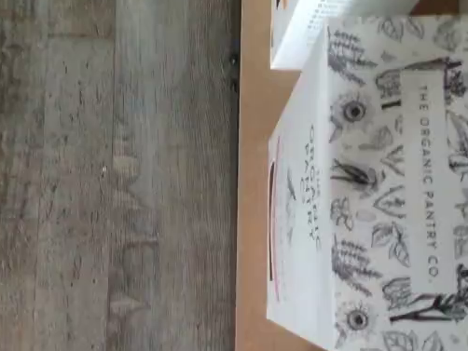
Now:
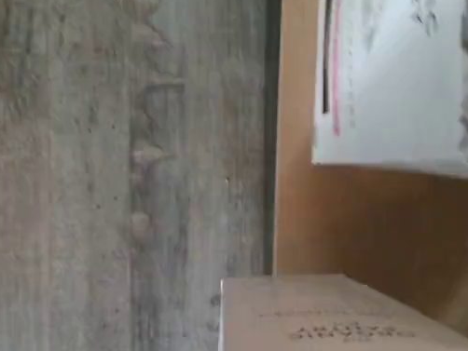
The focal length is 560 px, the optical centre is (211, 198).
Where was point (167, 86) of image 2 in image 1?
[143, 243]
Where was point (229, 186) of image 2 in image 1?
[199, 334]
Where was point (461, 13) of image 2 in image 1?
[331, 246]
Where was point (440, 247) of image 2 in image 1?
out of view
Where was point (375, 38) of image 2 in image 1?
[292, 237]
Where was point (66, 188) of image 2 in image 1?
[48, 338]
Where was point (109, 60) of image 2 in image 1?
[92, 222]
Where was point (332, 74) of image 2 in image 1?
[273, 249]
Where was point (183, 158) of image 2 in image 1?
[156, 309]
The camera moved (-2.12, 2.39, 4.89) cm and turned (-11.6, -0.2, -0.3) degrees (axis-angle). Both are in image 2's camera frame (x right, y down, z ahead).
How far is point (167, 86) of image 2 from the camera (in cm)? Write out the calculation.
In image 1: (143, 243)
Lens distortion: small
Corrected for the turn = (143, 243) rotated by (11.6, 0.2, 0.3) degrees = (145, 129)
Parallax in y = 129 - 86 = 43 px
Pixels from centre = 129 - 198 = -69 px
Depth = (focal length × move down - pixels from centre × move ahead) / parallax = (560 × 2.39 - (-69) × 4.89) / 43 = (1338.4 - (-337.41)) / 43 = 1675.81 / 43 = 39.0 cm
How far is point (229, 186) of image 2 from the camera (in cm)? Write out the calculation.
In image 1: (199, 334)
Lens distortion: small
Corrected for the turn = (199, 334) rotated by (11.6, 0.2, 0.3) degrees = (201, 218)
Parallax in y = 218 - 186 = 32 px
Pixels from centre = 218 - 198 = 20 px
Depth = (focal length × move down - pixels from centre × move ahead) / parallax = (560 × 2.39 - 20 × 4.89) / 32 = (1338.4 - 97.8) / 32 = 1240.6 / 32 = 38.8 cm
